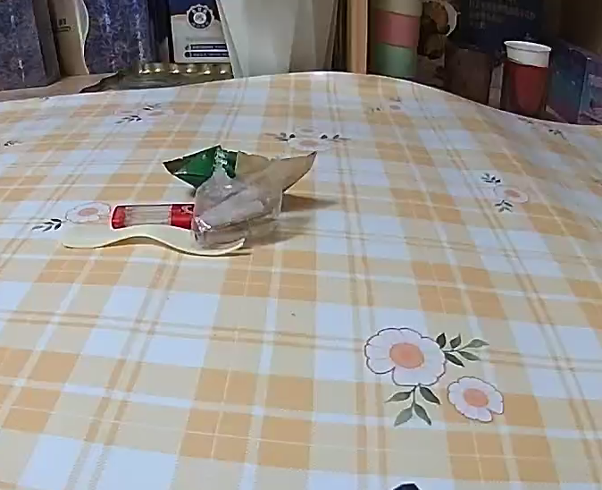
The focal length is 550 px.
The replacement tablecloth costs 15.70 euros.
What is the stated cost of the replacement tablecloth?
The replacement tablecloth costs 15.70 euros.

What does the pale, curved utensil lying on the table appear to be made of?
It appears to be made of plastic.

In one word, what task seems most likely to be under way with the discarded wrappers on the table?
Cleaning

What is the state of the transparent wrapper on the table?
Crumpled

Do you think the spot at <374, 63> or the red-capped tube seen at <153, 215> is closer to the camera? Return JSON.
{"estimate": "red-capped tube seen at <153, 215>"}

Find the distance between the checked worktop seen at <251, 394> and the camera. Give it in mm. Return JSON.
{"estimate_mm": 220}

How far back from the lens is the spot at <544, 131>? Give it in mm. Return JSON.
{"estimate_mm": 615}

